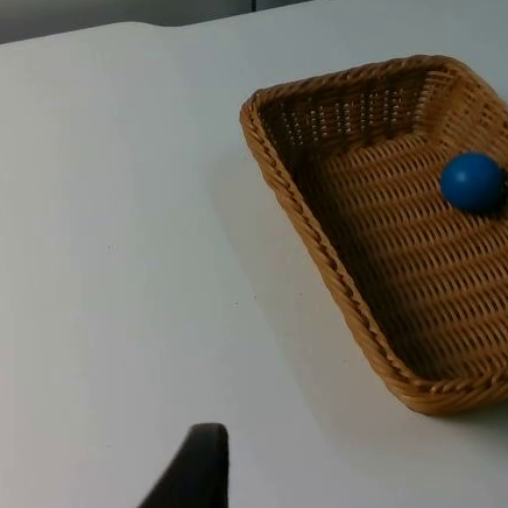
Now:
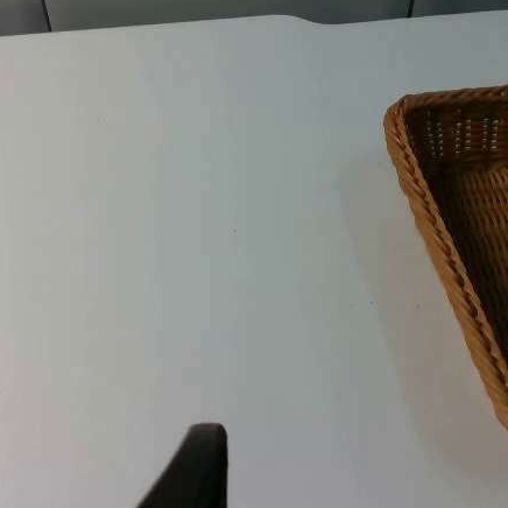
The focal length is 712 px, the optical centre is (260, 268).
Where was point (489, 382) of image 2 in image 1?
[372, 357]
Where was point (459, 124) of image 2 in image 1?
[313, 111]
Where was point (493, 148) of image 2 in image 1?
[348, 131]
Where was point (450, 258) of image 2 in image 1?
[320, 243]
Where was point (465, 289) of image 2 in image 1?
[338, 271]
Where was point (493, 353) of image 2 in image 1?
[372, 329]
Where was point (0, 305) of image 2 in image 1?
out of view
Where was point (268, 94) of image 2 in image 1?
[122, 104]
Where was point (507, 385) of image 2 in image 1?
[388, 357]
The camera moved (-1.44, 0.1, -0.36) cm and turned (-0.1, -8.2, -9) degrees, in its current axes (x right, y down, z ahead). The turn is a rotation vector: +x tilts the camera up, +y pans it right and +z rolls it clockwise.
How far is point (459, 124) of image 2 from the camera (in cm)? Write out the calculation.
Match in image 1: (313, 111)
Lens distortion: small
With the camera's turn undone = (313, 111) rotated by (0.1, 8.2, 9) degrees = (442, 125)
Shift in x = 442 - 459 = -17 px
Pixels from centre = 442 - 260 = 182 px
Depth = (focal length × move right - pixels from centre × move ahead) / shift = (712 × (-1.44) - 182 × (-0.36)) / (-17) = (-1025.28 - (-65.52)) / (-17) = -959.76 / (-17) = 56.5 cm
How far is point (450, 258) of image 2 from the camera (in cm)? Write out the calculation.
Match in image 1: (320, 243)
Lens distortion: small
With the camera's turn undone = (320, 243) rotated by (0.1, 8.2, 9) degrees = (428, 259)
Shift in x = 428 - 450 = -22 px
Pixels from centre = 428 - 260 = 168 px
Depth = (focal length × move right - pixels from centre × move ahead) / shift = (712 × (-1.44) - 168 × (-0.36)) / (-22) = (-1025.28 - (-60.48)) / (-22) = -964.8 / (-22) = 43.9 cm
